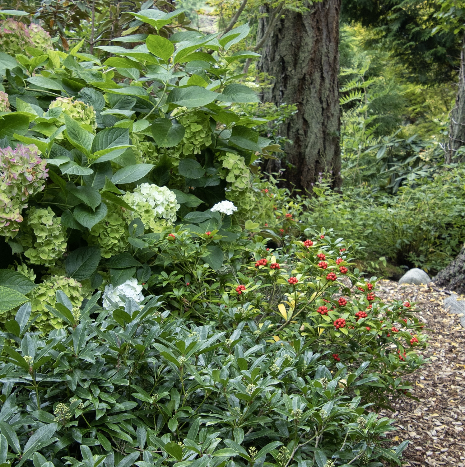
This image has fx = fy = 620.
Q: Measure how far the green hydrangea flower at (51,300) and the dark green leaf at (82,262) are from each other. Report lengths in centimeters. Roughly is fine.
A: around 16cm
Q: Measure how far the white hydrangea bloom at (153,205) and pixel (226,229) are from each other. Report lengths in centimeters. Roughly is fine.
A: around 30cm
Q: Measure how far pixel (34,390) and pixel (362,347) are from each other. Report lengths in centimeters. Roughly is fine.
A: around 98cm
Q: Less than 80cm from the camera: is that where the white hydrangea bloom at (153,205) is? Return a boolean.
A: false
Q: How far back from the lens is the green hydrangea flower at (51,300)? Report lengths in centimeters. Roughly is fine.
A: around 170cm
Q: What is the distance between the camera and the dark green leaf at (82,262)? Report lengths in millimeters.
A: around 1814mm
